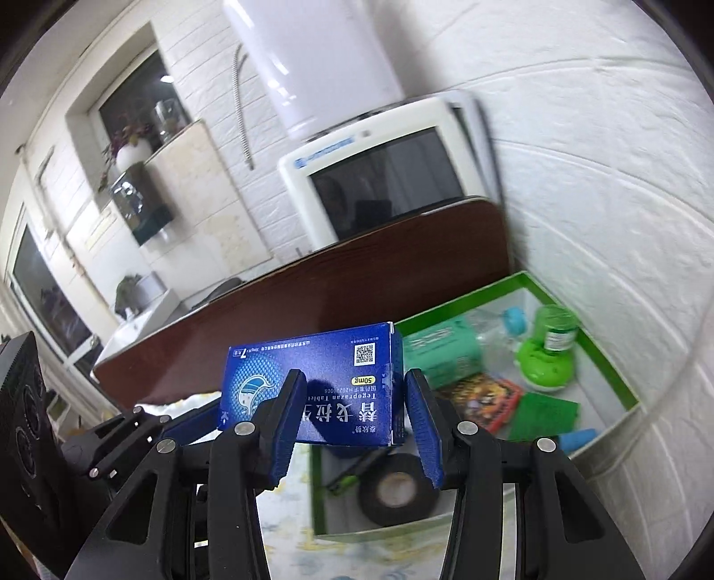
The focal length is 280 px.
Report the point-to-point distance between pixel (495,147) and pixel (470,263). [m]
About 0.143 meters.
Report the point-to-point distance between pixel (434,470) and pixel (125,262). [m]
About 1.206 meters.
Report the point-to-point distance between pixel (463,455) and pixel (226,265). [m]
About 0.944 meters.
